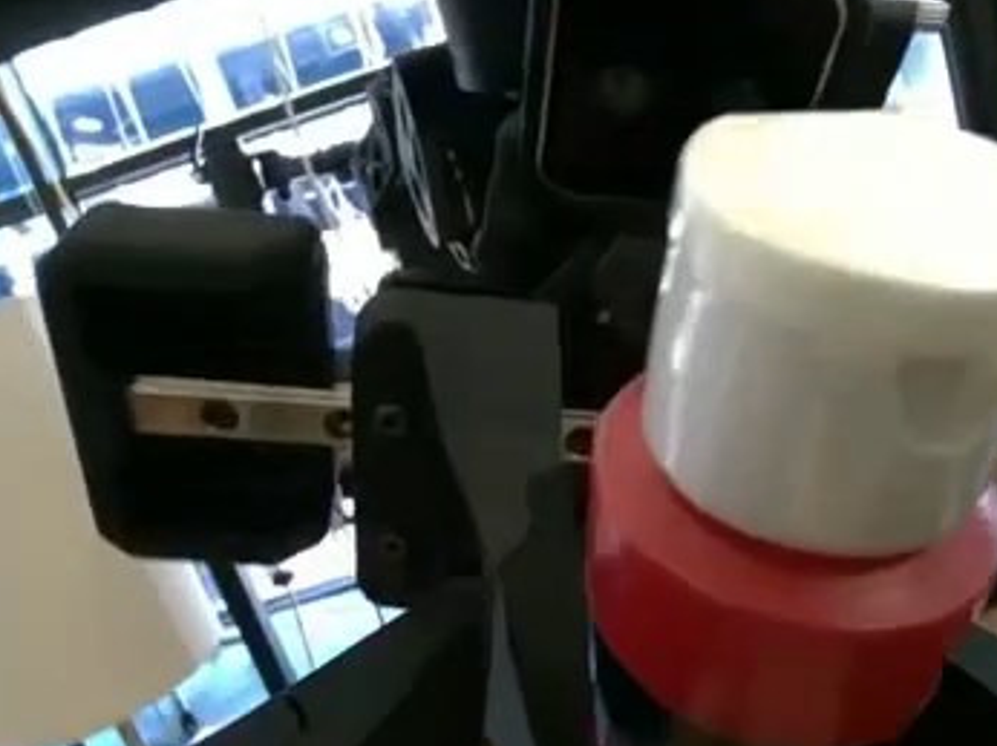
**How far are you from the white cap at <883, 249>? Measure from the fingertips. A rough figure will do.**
0.07 m.

